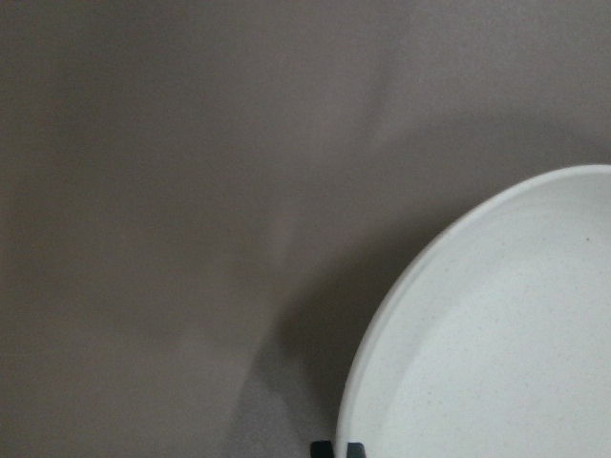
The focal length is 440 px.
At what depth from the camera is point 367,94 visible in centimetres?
17.5

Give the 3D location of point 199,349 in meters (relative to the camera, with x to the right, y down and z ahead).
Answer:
(-0.043, 0.047, 0.177)

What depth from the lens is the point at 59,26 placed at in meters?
0.15

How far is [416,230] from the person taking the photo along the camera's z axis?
0.613 ft

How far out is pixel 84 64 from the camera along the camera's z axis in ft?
0.52

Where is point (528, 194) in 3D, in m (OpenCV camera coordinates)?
(0.086, -0.015, 0.172)

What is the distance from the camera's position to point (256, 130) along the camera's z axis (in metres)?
0.17

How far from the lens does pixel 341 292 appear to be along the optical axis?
0.605 feet

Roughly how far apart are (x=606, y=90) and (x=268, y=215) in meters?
0.16

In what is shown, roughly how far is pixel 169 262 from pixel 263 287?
0.04 metres

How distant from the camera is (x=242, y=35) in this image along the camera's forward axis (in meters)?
0.17

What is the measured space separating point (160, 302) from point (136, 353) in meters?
0.02

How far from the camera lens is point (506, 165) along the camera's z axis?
0.625ft

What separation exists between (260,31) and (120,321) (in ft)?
0.40

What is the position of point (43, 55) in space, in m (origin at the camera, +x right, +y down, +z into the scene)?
(-0.092, -0.062, 0.155)

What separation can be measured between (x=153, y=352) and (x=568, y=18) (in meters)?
0.22

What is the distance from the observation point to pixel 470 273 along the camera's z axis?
17.7 cm

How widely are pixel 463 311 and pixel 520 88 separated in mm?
97
